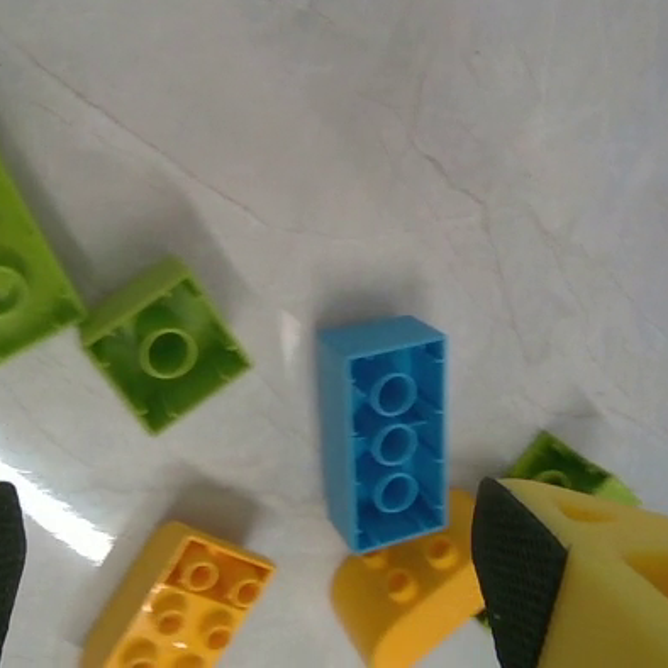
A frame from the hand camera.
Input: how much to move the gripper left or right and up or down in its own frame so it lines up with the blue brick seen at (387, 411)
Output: right: 1.6 inches and down: 1.8 inches
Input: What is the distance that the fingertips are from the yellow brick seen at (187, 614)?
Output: 4.3 inches
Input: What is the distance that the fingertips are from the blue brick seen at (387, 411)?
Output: 4.0 inches
